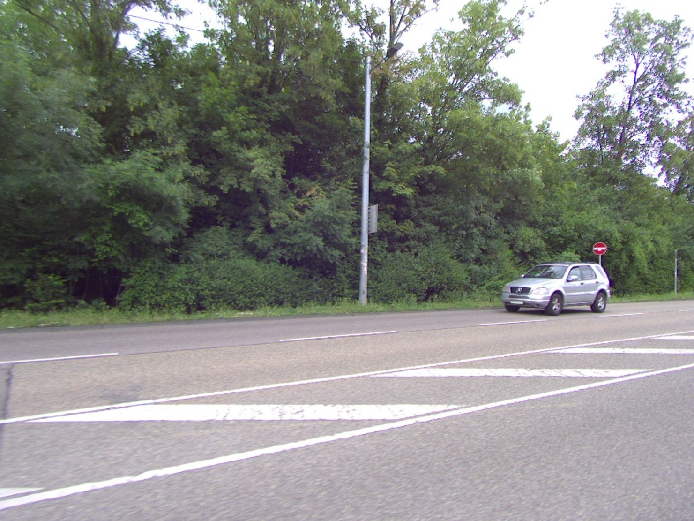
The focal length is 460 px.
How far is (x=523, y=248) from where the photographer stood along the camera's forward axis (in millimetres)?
24686

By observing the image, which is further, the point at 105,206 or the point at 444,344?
the point at 105,206

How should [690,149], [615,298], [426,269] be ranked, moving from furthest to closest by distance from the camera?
1. [690,149]
2. [615,298]
3. [426,269]

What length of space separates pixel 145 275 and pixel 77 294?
415cm

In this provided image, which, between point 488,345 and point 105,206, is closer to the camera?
point 488,345

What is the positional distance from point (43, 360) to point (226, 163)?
8149 mm

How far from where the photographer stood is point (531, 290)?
54.7ft

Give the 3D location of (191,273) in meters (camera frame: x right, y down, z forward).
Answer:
(-4.28, 0.35, 12.44)

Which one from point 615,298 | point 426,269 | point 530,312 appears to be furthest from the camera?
point 615,298

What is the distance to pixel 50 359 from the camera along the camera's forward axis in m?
6.85

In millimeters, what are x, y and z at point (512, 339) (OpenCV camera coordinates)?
(3271, 1507, 9353)

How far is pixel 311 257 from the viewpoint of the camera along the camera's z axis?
50.6ft

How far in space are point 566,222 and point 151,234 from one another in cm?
1994

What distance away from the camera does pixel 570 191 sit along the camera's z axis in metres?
25.0

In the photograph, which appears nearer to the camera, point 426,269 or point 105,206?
point 105,206

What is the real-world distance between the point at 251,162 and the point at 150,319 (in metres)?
4.80

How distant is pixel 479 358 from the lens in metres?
7.50

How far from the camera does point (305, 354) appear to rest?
25.1 feet

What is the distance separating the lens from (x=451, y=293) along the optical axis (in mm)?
18669

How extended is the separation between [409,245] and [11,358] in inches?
543

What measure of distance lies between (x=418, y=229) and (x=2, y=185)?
13.7 m

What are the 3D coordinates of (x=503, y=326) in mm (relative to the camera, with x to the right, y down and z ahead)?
(3691, 1501, 11166)

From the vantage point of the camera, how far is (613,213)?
93.8 ft
